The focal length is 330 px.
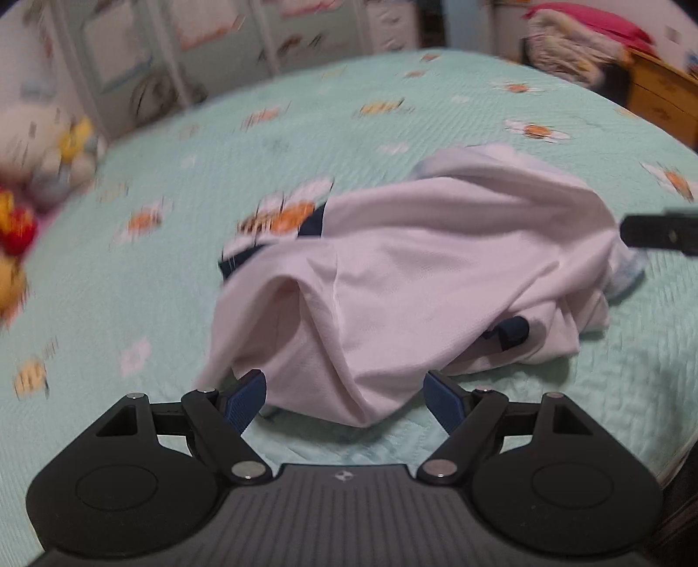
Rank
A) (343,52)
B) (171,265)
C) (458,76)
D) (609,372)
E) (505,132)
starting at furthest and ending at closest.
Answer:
(343,52) → (458,76) → (505,132) → (171,265) → (609,372)

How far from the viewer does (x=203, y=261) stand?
1.257 feet

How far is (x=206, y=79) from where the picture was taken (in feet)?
5.67

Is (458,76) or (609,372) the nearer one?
(609,372)

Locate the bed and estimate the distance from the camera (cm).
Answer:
[131,305], 35.7 cm

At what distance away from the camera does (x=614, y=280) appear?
216mm

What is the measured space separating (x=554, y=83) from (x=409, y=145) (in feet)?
2.52

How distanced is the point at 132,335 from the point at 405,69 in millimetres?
1123

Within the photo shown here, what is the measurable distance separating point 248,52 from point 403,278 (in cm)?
229.3

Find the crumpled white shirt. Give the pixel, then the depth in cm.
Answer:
(405, 279), 24.8 cm

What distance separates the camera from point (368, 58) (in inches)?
45.64

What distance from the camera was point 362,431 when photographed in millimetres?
213

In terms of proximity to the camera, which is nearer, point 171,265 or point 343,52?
point 171,265

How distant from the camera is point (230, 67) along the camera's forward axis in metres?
1.73

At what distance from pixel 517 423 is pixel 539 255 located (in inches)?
7.34

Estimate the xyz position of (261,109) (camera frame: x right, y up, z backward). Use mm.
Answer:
(-245, 565, -840)

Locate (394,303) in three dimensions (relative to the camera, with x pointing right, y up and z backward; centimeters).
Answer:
(3.7, -0.5, -23.6)

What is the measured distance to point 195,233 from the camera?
1.415 feet

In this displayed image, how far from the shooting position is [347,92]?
78.2 cm
